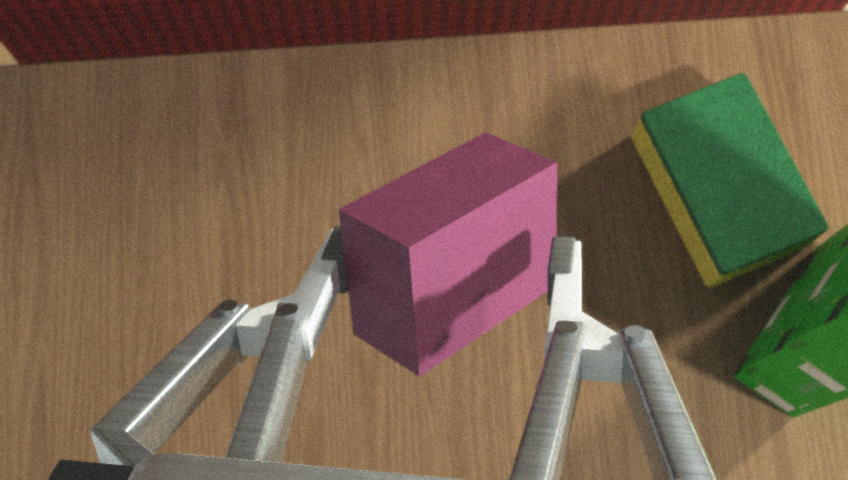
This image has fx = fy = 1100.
Query: The block near (449, 249) and the sponge near (727, 179): which of them is farther from the lens?
Result: sponge
Query: The point at (524, 454) and the point at (138, 295): which of them is farther from the lens?
Result: point at (138, 295)
Query: The point at (355, 196) and the point at (107, 434): which of them is farther from the lens?
Result: point at (355, 196)
Query: The point at (293, 313) and the point at (431, 138): which of them is farther from the lens?
Result: point at (431, 138)
Query: What's the distance between the sponge near (727, 179) and the block near (449, 249) (cm)?
Result: 37.5
Query: How far from the camera would you say the point at (417, 146) is (cm)?
Result: 64.9
